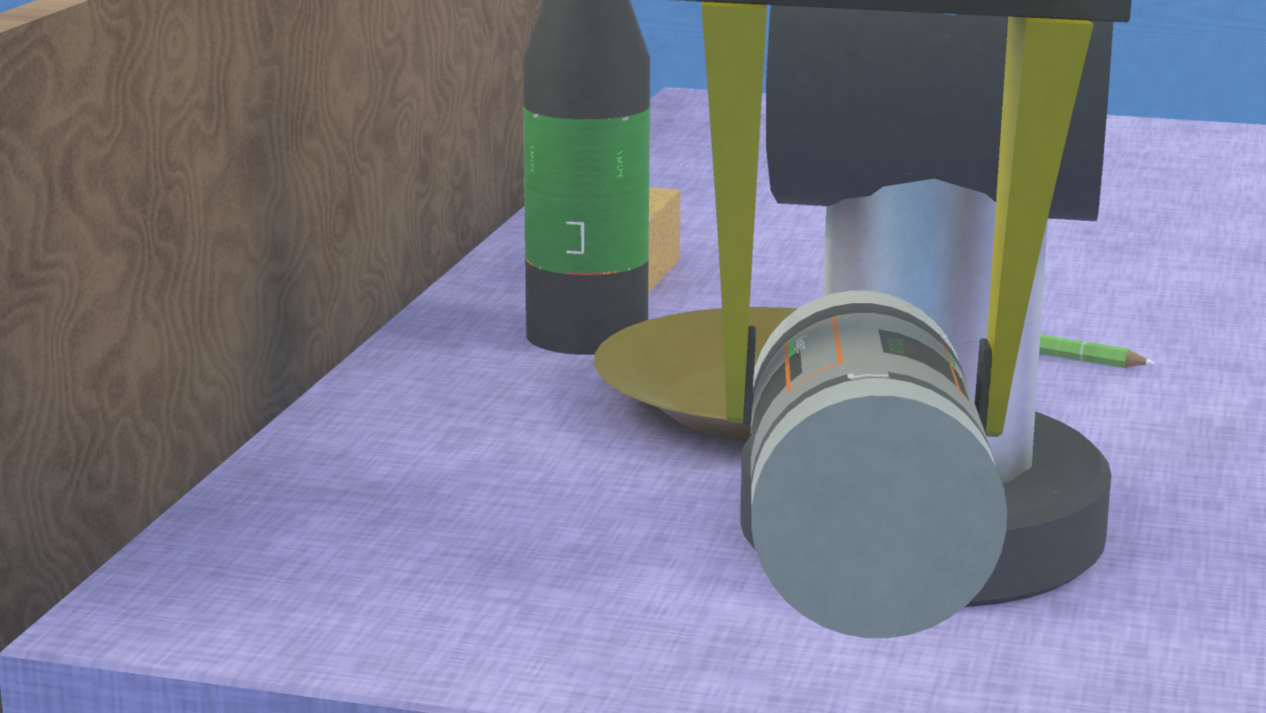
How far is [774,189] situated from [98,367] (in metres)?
0.318

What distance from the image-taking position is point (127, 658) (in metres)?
0.801

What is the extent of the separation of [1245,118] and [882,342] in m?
3.932

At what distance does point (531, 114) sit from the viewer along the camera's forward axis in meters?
1.083

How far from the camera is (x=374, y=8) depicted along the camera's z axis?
1.252 meters

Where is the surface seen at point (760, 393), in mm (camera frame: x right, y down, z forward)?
(31, 9, 570)

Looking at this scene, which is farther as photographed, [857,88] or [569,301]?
[569,301]

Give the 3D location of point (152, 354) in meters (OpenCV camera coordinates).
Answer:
(-0.213, -0.001, 1.026)

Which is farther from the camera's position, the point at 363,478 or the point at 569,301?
the point at 569,301

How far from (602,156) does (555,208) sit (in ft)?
0.111

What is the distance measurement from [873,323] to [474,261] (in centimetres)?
70.1

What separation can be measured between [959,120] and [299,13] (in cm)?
46.0

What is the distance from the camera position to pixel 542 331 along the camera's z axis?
1.113 m

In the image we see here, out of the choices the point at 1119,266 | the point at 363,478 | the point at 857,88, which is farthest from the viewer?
the point at 1119,266

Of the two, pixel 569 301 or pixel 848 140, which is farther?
pixel 569 301

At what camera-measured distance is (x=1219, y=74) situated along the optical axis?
183.91 inches

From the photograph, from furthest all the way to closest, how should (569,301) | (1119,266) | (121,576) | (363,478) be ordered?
(1119,266) > (569,301) > (363,478) > (121,576)

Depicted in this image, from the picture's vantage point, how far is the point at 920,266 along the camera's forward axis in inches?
32.65

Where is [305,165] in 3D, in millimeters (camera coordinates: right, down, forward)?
(-167, -97, 1177)

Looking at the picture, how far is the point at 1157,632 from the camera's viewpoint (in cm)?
82.5

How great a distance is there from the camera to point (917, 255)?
82.8cm

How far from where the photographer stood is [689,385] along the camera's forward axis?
41.58 inches

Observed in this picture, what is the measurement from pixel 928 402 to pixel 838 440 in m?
0.021
